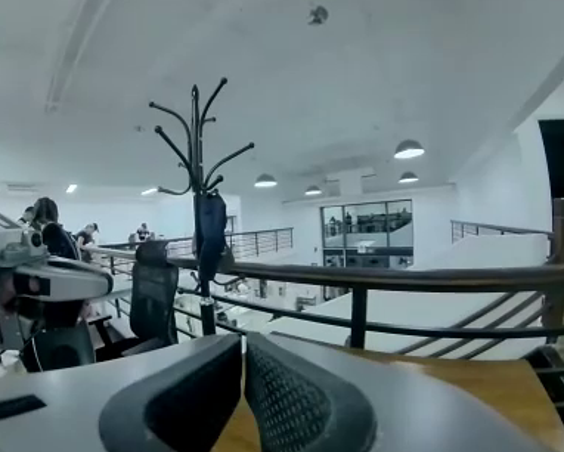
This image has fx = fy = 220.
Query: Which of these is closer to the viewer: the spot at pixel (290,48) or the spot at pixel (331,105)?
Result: the spot at pixel (290,48)
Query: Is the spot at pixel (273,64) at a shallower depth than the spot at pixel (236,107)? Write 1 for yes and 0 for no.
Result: 1
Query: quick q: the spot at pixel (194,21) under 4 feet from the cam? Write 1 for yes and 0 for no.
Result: 0
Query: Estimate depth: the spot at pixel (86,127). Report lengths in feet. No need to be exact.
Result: roughly 9 feet
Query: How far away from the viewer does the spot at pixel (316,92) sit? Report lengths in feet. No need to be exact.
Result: roughly 12 feet
